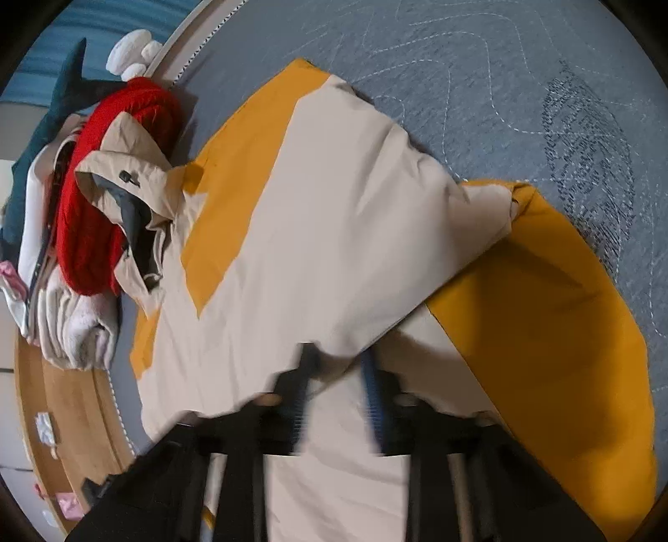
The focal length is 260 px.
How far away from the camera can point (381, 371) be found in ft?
0.31

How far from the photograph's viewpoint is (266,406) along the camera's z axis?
7.2cm

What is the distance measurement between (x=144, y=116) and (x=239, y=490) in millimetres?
548

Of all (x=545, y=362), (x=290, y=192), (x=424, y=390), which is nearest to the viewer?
(x=545, y=362)

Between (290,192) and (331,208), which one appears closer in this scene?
(331,208)

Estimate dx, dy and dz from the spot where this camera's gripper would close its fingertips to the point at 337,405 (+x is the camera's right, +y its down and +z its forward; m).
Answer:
(0.001, 0.036, 0.010)

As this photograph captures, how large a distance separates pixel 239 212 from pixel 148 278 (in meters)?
0.24

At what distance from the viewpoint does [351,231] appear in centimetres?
10.6

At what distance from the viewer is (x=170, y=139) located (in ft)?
1.28

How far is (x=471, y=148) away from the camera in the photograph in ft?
0.37

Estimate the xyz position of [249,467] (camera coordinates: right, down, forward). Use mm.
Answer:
(-20, 45, 48)

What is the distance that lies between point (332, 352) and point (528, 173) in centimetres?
13.4

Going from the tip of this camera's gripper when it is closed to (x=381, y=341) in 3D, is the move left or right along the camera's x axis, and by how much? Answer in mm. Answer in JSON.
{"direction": "right", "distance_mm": 23}

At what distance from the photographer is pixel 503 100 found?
9.8cm

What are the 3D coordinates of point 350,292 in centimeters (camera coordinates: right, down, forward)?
(0.7, 0.4, 10.7)

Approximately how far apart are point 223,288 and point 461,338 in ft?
0.53

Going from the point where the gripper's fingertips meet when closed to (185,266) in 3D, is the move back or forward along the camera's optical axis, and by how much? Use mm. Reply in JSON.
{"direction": "forward", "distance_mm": 93}

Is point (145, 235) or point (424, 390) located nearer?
point (424, 390)

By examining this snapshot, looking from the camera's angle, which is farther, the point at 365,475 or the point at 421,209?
the point at 365,475

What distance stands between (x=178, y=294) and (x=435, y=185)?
281mm

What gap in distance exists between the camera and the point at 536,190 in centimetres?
9.2

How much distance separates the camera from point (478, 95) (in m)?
0.11

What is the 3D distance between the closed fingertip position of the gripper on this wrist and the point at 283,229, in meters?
0.07

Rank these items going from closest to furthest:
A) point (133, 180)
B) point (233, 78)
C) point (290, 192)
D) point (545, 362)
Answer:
point (545, 362), point (290, 192), point (133, 180), point (233, 78)

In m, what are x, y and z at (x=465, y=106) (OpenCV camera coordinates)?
(0.079, -0.107, 0.112)

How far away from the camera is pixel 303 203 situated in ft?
0.42
